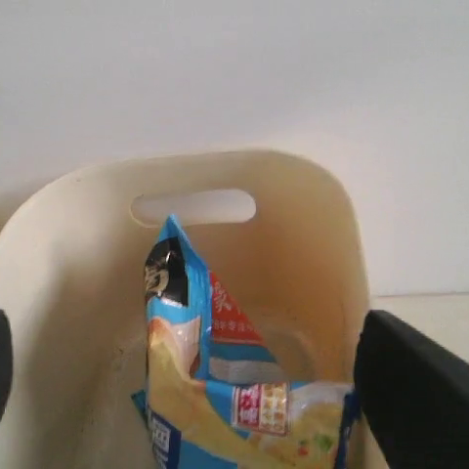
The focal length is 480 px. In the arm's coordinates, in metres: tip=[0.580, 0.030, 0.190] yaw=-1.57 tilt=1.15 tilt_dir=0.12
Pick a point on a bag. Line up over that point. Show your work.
Bag: at (201, 380)
Where the gripper would land: (239, 446)
Error right in the image ≈ -0.011 m
Error up in the image ≈ 0.021 m
Image right, in the arm's axes = (cos(yaw), sin(yaw)) = (cos(-1.57), sin(-1.57)) = (0.001, -1.000)
Image up, in the arm's axes = (-sin(yaw), cos(yaw)) = (1.000, 0.001)
Move = error right * image right + error up * image up = -0.011 * (0.001, -1.000) + 0.021 * (1.000, 0.001) = (0.021, 0.011) m
Goal = tip + move = (0.580, 0.030) + (0.021, 0.011) = (0.601, 0.041) m
Length of the move = sqrt(0.021^2 + 0.011^2) = 0.024 m
Lined up before the move (within 0.02 m)? 0.024 >= 0.02, so no
